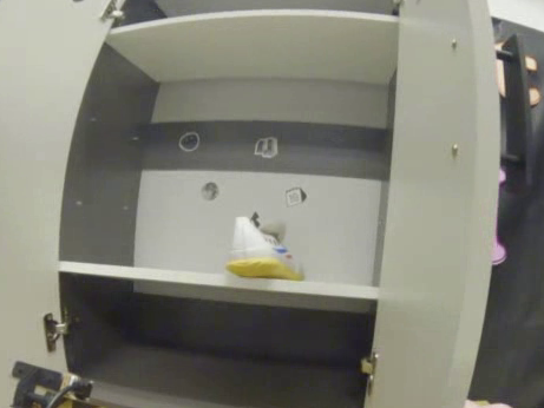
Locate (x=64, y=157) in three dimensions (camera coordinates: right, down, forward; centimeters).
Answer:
(-32.4, -10.2, 52.7)

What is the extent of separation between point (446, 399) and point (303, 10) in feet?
1.983

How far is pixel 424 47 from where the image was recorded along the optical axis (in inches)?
13.14

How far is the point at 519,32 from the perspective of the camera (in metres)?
0.998

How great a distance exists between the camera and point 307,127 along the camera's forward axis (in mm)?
750

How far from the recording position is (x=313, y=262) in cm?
70.9

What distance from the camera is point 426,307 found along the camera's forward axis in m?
0.247

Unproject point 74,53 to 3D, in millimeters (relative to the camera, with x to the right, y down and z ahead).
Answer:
(-320, -296, 503)

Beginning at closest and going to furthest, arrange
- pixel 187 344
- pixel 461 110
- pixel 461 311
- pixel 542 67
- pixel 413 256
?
pixel 461 311 → pixel 461 110 → pixel 413 256 → pixel 187 344 → pixel 542 67

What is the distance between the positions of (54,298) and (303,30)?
609 millimetres

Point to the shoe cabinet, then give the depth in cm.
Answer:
(234, 330), 69.3 cm

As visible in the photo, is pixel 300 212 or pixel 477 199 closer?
pixel 477 199

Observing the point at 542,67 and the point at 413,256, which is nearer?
the point at 413,256

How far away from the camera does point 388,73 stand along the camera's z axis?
0.675 metres

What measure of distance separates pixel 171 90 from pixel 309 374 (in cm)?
72.8

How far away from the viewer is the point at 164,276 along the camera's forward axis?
48.3cm

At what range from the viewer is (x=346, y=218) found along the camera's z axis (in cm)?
70.9

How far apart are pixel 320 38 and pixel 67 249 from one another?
55.7 centimetres
